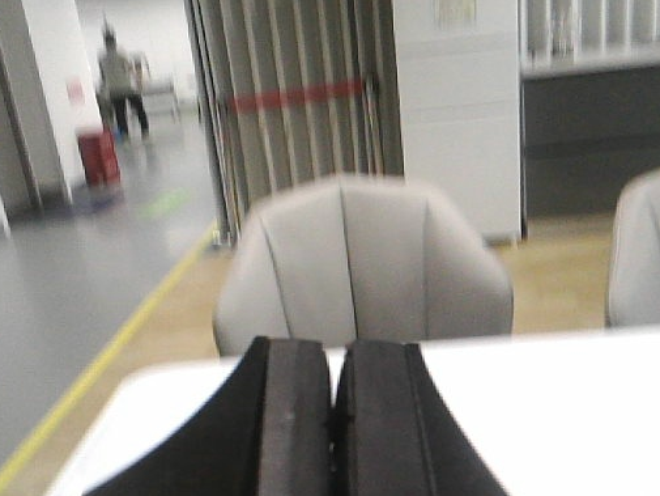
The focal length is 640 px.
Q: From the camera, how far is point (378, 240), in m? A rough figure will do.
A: About 1.15 meters from the camera.
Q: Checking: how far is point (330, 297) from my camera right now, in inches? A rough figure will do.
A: That's 46 inches.
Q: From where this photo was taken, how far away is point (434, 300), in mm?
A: Close to 1121 millimeters.
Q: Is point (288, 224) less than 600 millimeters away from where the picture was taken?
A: no
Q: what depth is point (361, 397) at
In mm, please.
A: About 96 millimeters from the camera.
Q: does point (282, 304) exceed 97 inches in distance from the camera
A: no
